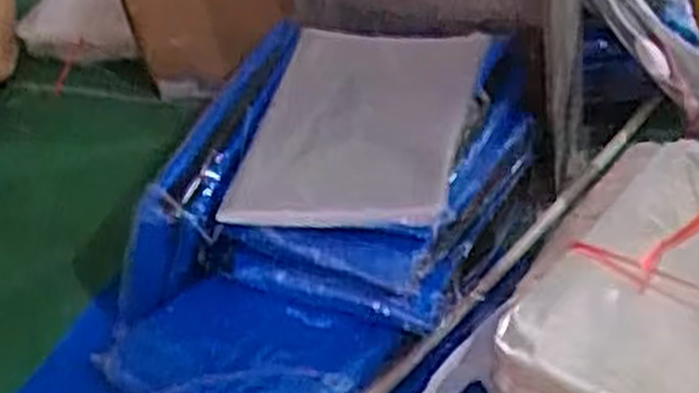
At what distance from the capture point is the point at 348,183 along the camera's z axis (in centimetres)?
93.7

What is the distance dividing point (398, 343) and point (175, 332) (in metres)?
0.238

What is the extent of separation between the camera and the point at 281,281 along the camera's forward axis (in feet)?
3.316

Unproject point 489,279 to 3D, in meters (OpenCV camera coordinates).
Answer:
(0.157, 0.093, 1.079)

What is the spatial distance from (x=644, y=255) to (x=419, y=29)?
42.9 cm

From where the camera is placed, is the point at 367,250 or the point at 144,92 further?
the point at 144,92

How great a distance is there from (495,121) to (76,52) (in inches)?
30.82

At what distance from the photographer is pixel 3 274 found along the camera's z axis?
124.6cm

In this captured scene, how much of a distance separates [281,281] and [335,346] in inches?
3.55

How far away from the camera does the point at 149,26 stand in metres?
1.422

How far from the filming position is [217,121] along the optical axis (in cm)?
102.8

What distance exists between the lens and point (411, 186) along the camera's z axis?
91.7cm

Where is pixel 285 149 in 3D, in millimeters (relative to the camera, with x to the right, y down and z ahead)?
(-67, -50, 1041)

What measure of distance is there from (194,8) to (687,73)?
0.681 metres

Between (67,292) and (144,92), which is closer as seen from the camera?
(67,292)

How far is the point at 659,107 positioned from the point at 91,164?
800 millimetres

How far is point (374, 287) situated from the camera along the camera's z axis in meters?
0.945

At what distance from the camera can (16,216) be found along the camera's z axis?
1320 mm

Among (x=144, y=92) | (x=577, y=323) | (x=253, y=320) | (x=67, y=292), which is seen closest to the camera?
(x=577, y=323)

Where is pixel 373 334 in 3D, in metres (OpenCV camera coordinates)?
(0.025, 0.139, 0.994)

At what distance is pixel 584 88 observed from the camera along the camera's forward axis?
1.240 metres

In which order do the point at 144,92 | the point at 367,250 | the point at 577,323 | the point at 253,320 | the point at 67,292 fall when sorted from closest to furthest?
the point at 577,323 → the point at 367,250 → the point at 253,320 → the point at 67,292 → the point at 144,92

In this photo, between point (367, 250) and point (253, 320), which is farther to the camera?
point (253, 320)
